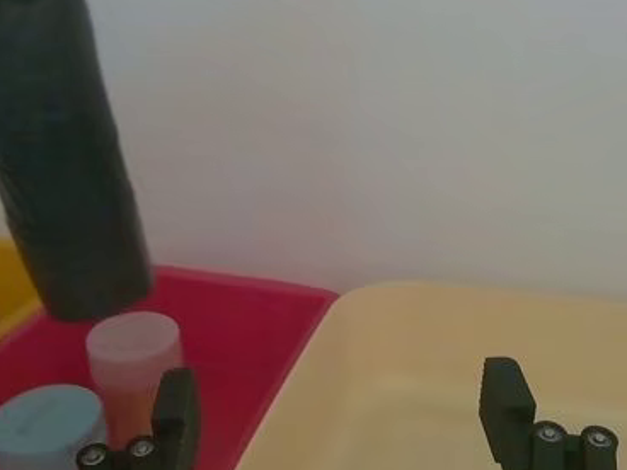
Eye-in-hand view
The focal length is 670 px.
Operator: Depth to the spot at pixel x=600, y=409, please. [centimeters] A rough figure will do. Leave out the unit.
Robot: 41
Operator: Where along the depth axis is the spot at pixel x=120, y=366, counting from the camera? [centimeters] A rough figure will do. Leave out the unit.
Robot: 34
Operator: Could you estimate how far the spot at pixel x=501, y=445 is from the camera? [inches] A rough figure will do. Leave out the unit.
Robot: 6
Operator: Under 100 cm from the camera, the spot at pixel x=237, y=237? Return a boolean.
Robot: True
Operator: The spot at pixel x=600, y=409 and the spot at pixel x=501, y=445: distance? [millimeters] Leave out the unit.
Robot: 296
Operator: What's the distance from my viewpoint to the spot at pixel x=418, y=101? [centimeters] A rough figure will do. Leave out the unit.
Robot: 42
